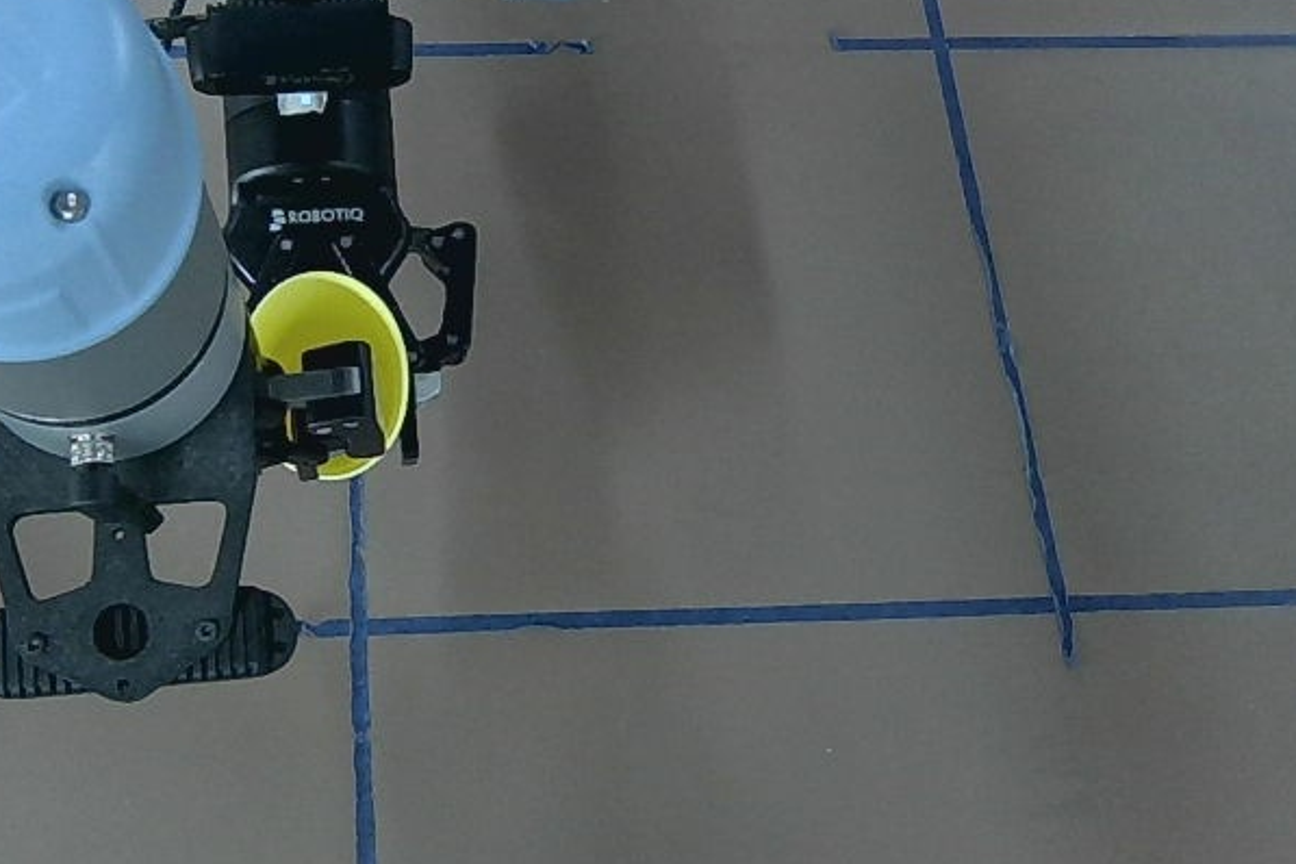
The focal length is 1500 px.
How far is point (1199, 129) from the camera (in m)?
1.01
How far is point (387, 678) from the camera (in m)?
0.82
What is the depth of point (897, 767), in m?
0.82
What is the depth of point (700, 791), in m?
0.81
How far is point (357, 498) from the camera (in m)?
0.87
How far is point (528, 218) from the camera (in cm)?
95.1
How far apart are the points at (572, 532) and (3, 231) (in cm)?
62.8
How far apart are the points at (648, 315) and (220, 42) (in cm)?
40.9
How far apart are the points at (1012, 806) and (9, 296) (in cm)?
69.4
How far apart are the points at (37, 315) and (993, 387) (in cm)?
75.4
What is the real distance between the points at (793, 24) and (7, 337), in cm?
83.9
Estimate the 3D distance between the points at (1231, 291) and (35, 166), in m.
0.89
